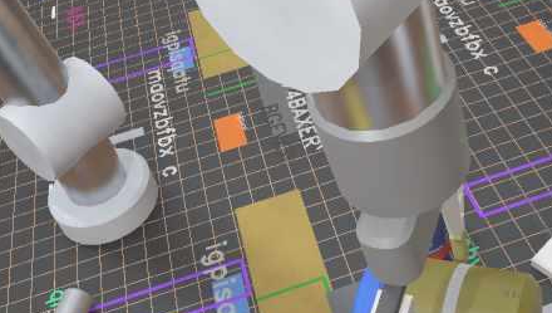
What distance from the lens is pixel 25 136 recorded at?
611mm

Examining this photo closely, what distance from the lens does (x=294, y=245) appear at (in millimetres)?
663

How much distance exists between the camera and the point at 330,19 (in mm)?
218

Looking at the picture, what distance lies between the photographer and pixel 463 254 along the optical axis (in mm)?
457

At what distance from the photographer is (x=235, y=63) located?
865 millimetres

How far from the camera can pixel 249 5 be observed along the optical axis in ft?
0.79

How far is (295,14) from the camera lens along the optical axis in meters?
0.23

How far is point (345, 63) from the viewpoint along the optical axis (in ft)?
0.75
